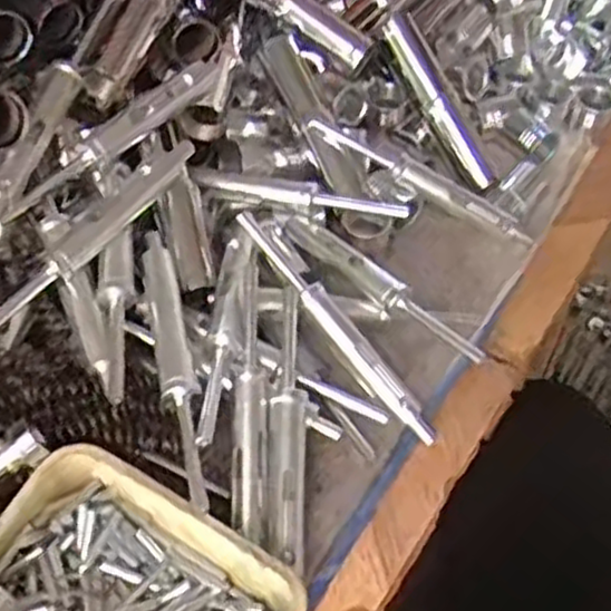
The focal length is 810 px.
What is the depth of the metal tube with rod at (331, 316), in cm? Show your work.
Endpoints: (242, 212), (430, 444)
Actual size ~ 16.0 cm
Size in pixels = sqrt((430 - 242)**2 + (444 - 212)**2) = 299 px
Distance from the camera = focal length * actual size / size in pixels = 810 * 16.0 / 299 = 43.3 cm
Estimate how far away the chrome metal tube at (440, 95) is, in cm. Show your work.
Endpoints: (390, 14), (485, 190)
Actual size ~ 13.2 cm
Size in pixels = sqrt((485 - 390)**2 + (190 - 14)**2) = 200 px
Distance from the camera = focal length * actual size / size in pixels = 810 * 13.2 / 200 = 53.5 cm
